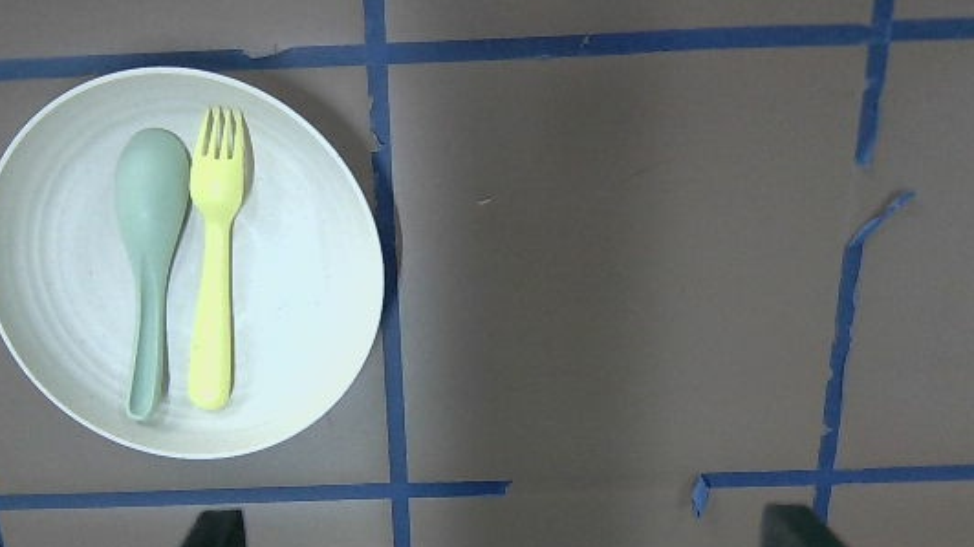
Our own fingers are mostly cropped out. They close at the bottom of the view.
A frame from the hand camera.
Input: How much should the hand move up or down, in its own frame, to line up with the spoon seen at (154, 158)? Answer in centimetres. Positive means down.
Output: -6.2
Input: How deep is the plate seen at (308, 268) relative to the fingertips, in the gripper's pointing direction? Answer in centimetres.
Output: 29.1
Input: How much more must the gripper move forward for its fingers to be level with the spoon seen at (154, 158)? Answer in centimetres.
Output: 27.5
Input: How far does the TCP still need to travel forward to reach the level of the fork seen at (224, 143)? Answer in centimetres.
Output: 27.2
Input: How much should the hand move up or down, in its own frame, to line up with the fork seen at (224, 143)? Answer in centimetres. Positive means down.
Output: -6.9
